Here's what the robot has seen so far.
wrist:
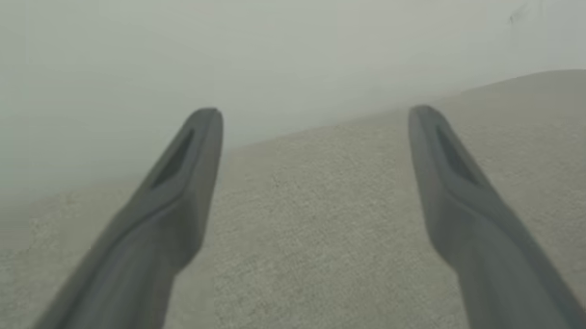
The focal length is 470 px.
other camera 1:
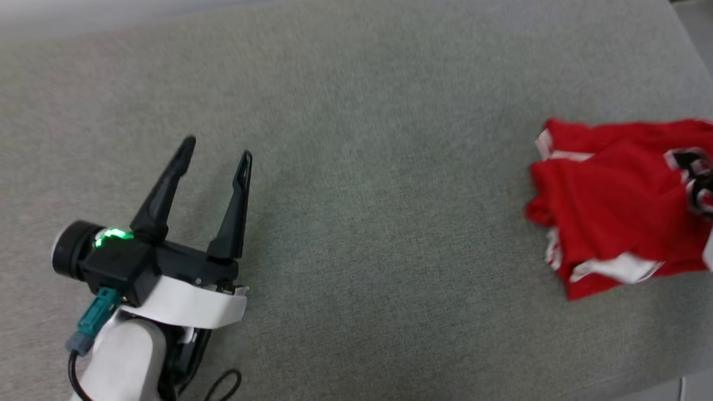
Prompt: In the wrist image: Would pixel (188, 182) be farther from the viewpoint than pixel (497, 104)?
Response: no

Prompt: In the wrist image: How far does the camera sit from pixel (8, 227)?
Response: Its depth is about 31.9 centimetres.

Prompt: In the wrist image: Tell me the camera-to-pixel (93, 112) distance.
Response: The depth is 47.8 centimetres.

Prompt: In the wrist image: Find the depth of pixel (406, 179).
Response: I'd say 34.4 centimetres.

